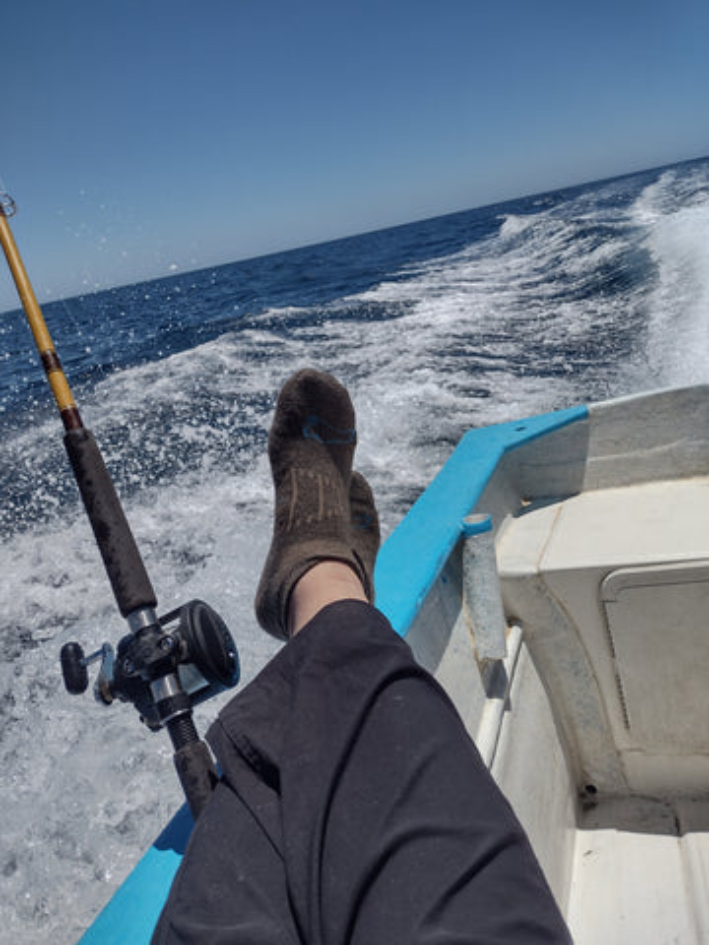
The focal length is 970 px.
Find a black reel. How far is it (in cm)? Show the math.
Location: (160, 664)
Edges: (65, 684), (235, 648)
Span in the image = √((235 - 65)² + (684 - 648)²) = 174 px
Real span ≈ 19.1 cm
Distance from the camera = focal length × real span / span in the image = 970 × 19.1 / 174 = 106.5 cm
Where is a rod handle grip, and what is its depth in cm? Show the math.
Location: (109, 524)
Edges: (75, 430), (140, 609)
Span in the image = √((140 - 75)² + (609 - 430)²) = 190 px
Real span ≈ 23.5 cm
Distance from the camera = focal length × real span / span in the image = 970 × 23.5 / 190 = 120.0 cm
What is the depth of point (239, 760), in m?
0.959
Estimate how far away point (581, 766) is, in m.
1.638
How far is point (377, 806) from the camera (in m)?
0.879
